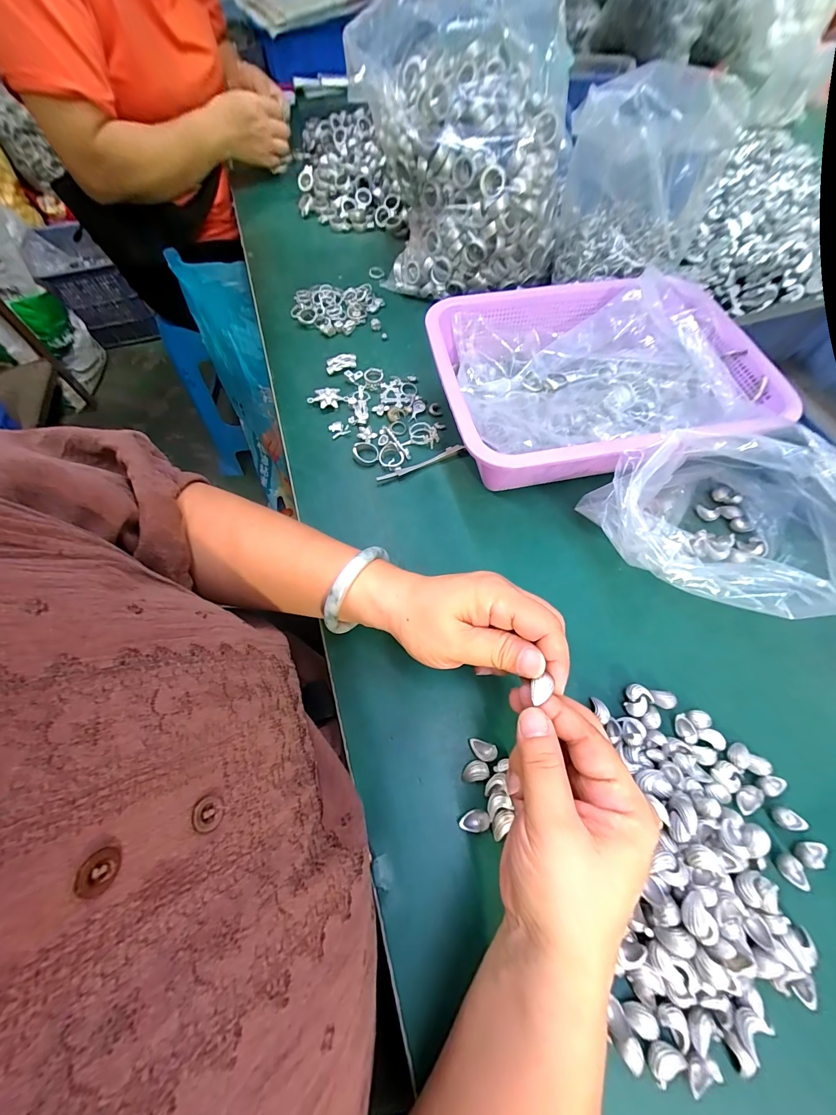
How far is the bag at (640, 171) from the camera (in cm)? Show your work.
Edges: (661, 61), (661, 270)
Physical size ~ 22.9 cm
Apparent size = 270 - 61 = 209 px
Focal length ~ 370 px
Distance = focal length * physical size / apparent size = 370 * 22.9 / 209 = 40.5 cm
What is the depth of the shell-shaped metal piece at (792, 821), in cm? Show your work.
Edges: (770, 810), (808, 830)
Physical size ~ 2.8 cm
Apparent size = sqrt((808 - 770)**2 + (830 - 810)**2) = 43 px
Distance = focal length * physical size / apparent size = 370 * 2.8 / 43 = 24.1 cm
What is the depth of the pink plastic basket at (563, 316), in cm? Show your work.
Edges: (456, 429), (784, 375)
Physical size ~ 33.8 cm
Apparent size = sqrt((784 - 456)**2 + (429 - 375)**2) = 332 px
Distance = focal length * physical size / apparent size = 370 * 33.8 / 332 = 37.7 cm
